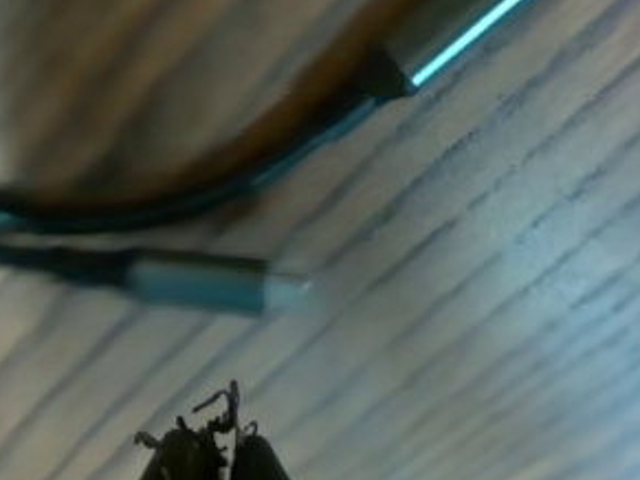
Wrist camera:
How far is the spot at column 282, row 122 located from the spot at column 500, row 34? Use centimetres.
The actual distance between the spot at column 282, row 122 and the spot at column 500, row 34 is close to 3.6 centimetres.
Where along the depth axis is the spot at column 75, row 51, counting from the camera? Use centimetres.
Looking through the camera, the spot at column 75, row 51 is about 10.5 centimetres away.
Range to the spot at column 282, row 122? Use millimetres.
The camera sees the spot at column 282, row 122 at a depth of 115 millimetres.
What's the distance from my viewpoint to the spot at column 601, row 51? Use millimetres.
In this image, the depth of the spot at column 601, row 51 is roughly 115 millimetres.
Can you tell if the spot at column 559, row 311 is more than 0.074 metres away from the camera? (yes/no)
Yes.
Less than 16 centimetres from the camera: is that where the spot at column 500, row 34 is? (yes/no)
Yes.
